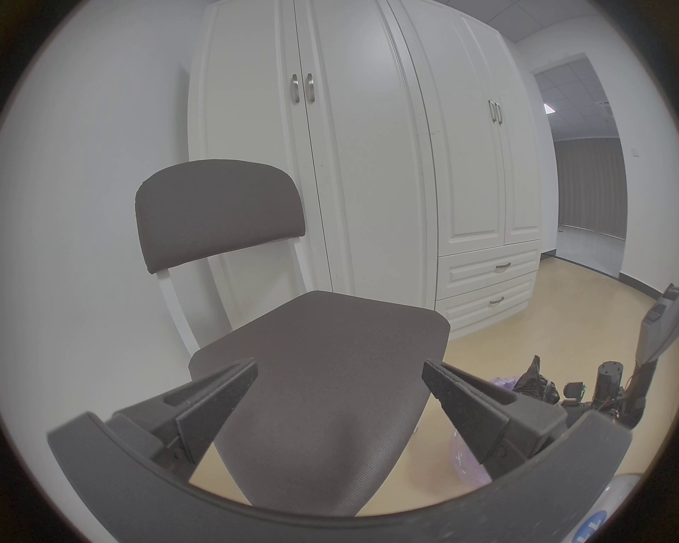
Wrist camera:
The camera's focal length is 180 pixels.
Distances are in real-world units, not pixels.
Pixel (202, 322) and pixel (266, 359) sit about 67.7cm from each other.
Pixel (271, 107) lies at roughly 41.6cm from the camera.
Seen from the camera, of pixel (476, 316) and pixel (261, 340) the further one is pixel (476, 316).
When pixel (266, 359) and pixel (263, 269) are compared by camera distance, the farther is pixel (263, 269).
Measured from the camera, pixel (248, 407) is 17.9cm away.
Pixel (202, 322) appears at a camera distance of 70.3cm.
Pixel (263, 269) and pixel (476, 316) sit about 95.8cm from each other.
